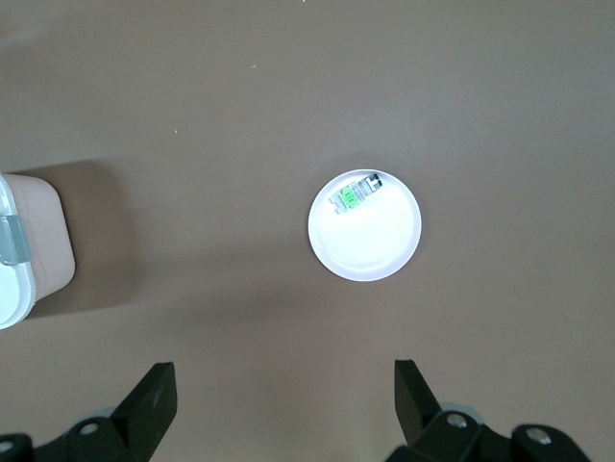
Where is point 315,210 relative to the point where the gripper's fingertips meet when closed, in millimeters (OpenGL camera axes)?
(21, 96, -451)

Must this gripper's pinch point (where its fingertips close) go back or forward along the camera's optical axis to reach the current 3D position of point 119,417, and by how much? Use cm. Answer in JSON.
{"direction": "back", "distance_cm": 5.0}

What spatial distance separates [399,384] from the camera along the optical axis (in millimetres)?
139

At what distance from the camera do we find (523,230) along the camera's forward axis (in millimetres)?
618

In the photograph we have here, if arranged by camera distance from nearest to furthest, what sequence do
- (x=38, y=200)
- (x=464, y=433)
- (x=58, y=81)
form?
(x=464, y=433) < (x=38, y=200) < (x=58, y=81)

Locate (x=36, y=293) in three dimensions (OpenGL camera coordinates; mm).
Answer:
(-392, -87, -527)

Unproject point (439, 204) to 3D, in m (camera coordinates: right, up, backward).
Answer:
(0.216, 0.047, -0.618)

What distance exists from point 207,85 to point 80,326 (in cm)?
48.5

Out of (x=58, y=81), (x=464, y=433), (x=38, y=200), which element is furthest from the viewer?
(x=58, y=81)

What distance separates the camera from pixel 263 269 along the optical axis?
2.110ft

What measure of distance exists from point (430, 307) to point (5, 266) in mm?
642

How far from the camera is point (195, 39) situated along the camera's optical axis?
23.53 inches

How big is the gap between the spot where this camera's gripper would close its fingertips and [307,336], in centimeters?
50.7

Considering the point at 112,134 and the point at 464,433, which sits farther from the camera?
the point at 112,134

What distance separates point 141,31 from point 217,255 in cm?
38.6

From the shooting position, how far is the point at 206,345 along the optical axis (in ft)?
2.181

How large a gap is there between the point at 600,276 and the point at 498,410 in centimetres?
29.1

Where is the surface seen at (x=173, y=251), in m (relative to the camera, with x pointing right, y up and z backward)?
(-0.237, -0.033, -0.645)

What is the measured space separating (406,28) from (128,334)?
27.71 inches

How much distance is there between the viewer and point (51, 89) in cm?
61.6

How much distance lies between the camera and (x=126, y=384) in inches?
26.81

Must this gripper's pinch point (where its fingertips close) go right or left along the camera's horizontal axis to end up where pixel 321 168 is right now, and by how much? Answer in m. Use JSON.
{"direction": "right", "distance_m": 0.030}

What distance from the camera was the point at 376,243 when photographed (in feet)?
2.056

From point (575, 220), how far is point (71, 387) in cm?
94.0

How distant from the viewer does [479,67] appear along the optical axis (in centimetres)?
58.7

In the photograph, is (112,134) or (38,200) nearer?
(38,200)

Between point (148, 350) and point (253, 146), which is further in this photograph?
point (148, 350)
